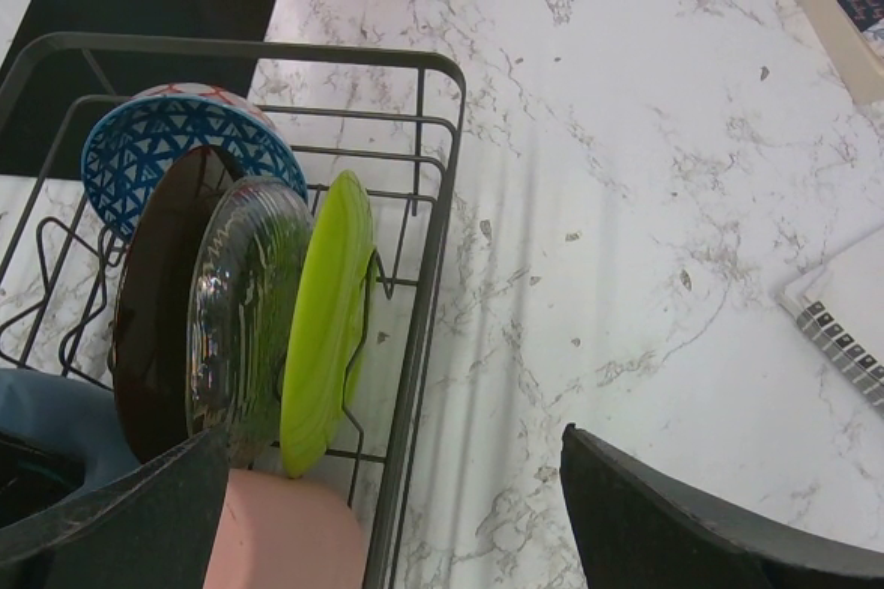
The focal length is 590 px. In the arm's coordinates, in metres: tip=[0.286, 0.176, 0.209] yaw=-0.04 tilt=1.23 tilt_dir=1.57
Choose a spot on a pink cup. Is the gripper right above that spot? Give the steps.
Pink cup: pixel (287, 562)
Spot straight below the gripper: (435, 520)
Gap right in the picture: about -0.047 m
Gap up in the picture: about -0.026 m
Picture right, in the arm's axes = (cos(yaw), sin(yaw)) = (cos(-0.04), sin(-0.04)) = (0.999, -0.040)
Picture up, in the arm's axes = (-sin(yaw), cos(yaw)) = (0.040, 0.999)
Move = gap right * picture right + gap up * picture up = -0.047 * (0.999, -0.040) + (-0.026) * (0.040, 0.999) = (-0.048, -0.024) m
Goal = tip + move = (0.286, 0.176) + (-0.048, -0.024) = (0.238, 0.152) m
Distance to move = sqrt((-0.048)^2 + (-0.024)^2) = 0.054 m
Lined up (within 0.02 m)? 0.054 >= 0.02, so no
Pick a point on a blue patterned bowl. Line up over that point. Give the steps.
Blue patterned bowl: pixel (167, 120)
Spot straight below the gripper: (435, 520)
Gap right in the picture: about -0.120 m
Gap up in the picture: about 0.183 m
Picture right, in the arm's axes = (cos(yaw), sin(yaw)) = (cos(-0.04), sin(-0.04)) = (0.999, -0.040)
Picture up, in the arm's axes = (-sin(yaw), cos(yaw)) = (0.040, 0.999)
Move = gap right * picture right + gap up * picture up = -0.120 * (0.999, -0.040) + 0.183 * (0.040, 0.999) = (-0.113, 0.188) m
Goal = tip + move = (0.286, 0.176) + (-0.113, 0.188) = (0.173, 0.364) m
Distance to move = sqrt((-0.113)^2 + 0.188^2) = 0.219 m
Lined up already (within 0.02 m)? 0.219 >= 0.02, so no
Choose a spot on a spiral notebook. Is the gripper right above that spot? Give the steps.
Spiral notebook: pixel (835, 301)
Spot straight below the gripper: (435, 520)
Gap right in the picture: about 0.237 m
Gap up in the picture: about 0.116 m
Picture right, in the arm's axes = (cos(yaw), sin(yaw)) = (cos(-0.04), sin(-0.04)) = (0.999, -0.040)
Picture up, in the arm's axes = (-sin(yaw), cos(yaw)) = (0.040, 0.999)
Move = gap right * picture right + gap up * picture up = 0.237 * (0.999, -0.040) + 0.116 * (0.040, 0.999) = (0.241, 0.106) m
Goal = tip + move = (0.286, 0.176) + (0.241, 0.106) = (0.527, 0.282) m
Distance to move = sqrt(0.241^2 + 0.106^2) = 0.263 m
Lined up (within 0.02 m)? 0.263 >= 0.02, so no
